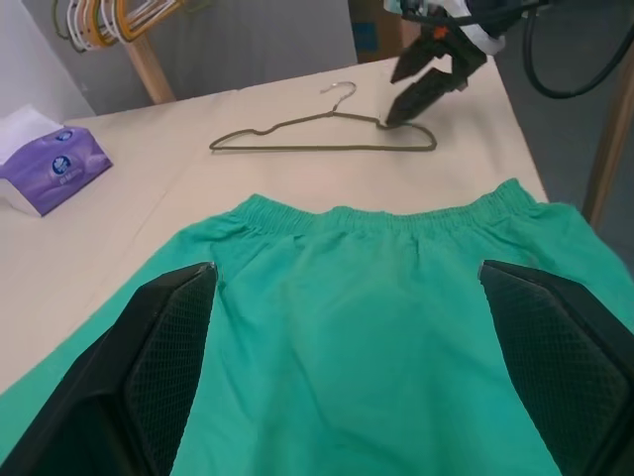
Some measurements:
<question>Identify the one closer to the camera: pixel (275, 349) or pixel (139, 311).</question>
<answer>pixel (139, 311)</answer>
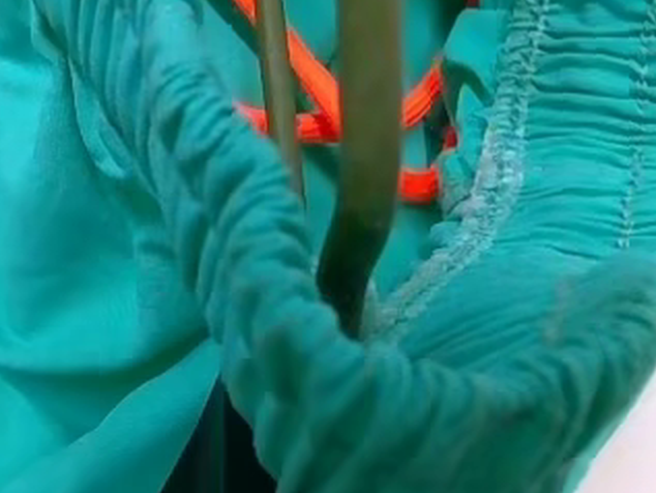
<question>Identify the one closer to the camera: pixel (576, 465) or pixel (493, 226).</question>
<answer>pixel (576, 465)</answer>
